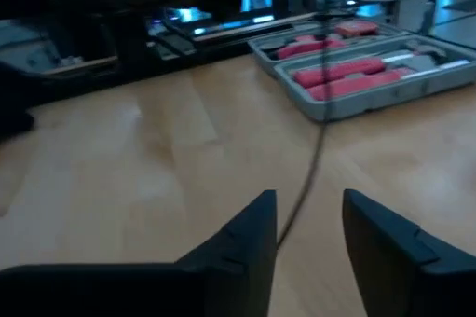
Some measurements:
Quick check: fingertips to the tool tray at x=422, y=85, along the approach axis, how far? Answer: About 8.1 inches along the axis.
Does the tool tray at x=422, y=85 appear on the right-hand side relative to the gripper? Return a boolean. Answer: True
